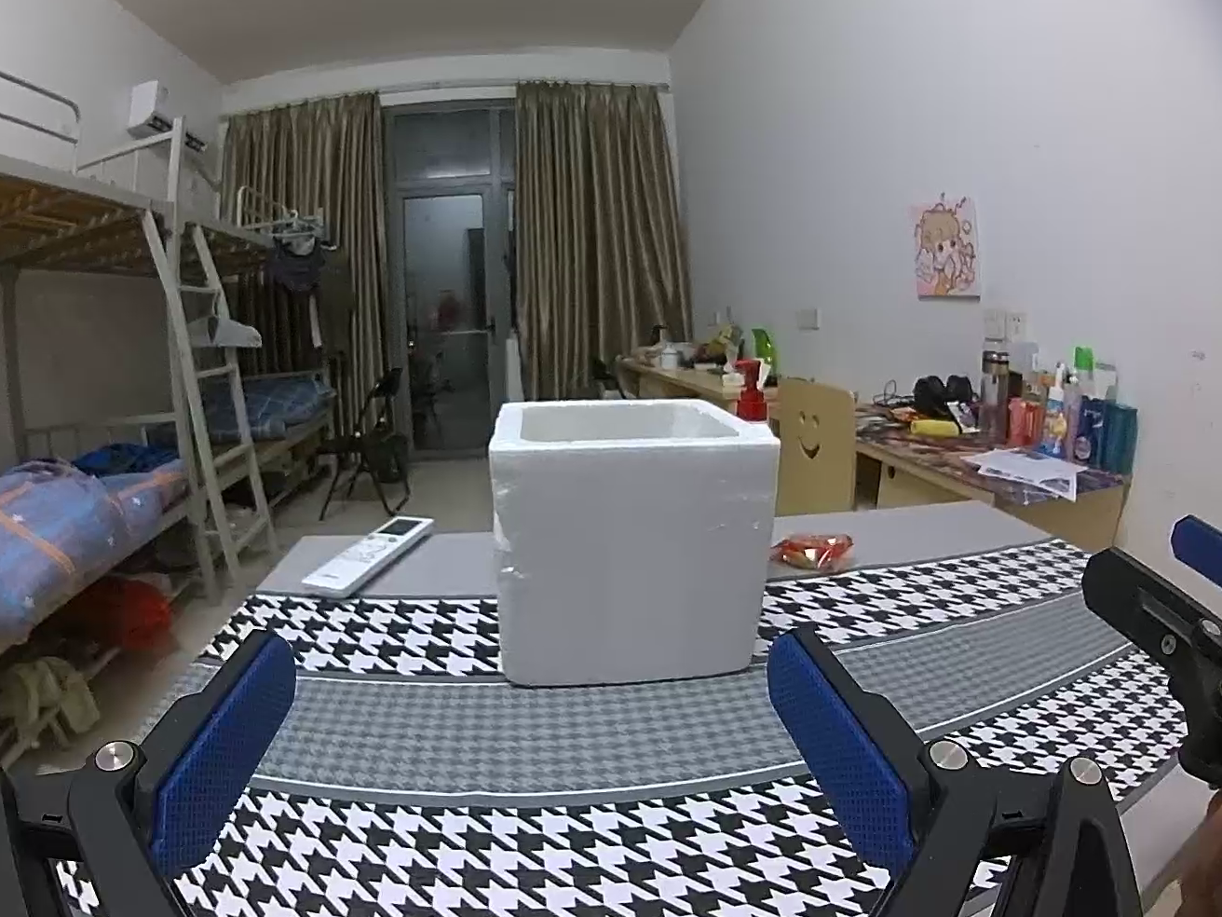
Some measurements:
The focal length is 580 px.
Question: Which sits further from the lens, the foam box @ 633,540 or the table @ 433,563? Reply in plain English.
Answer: Ranking the table @ 433,563 and the foam box @ 633,540 by depth, the farther comes out as the table.

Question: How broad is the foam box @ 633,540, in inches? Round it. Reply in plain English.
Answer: To fit around the foam box @ 633,540, the fingers should spread 7 inches.

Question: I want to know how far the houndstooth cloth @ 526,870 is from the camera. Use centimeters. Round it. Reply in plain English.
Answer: From where the picture was taken, the houndstooth cloth @ 526,870 is about 21 centimeters away.

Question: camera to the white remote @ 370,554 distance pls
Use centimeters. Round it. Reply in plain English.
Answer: The range from the camera to the white remote @ 370,554 is 53 centimeters.

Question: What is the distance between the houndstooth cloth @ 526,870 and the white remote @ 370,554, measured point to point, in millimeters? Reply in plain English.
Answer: The Euclidean distance from the houndstooth cloth @ 526,870 to the white remote @ 370,554 measures 366 millimeters.

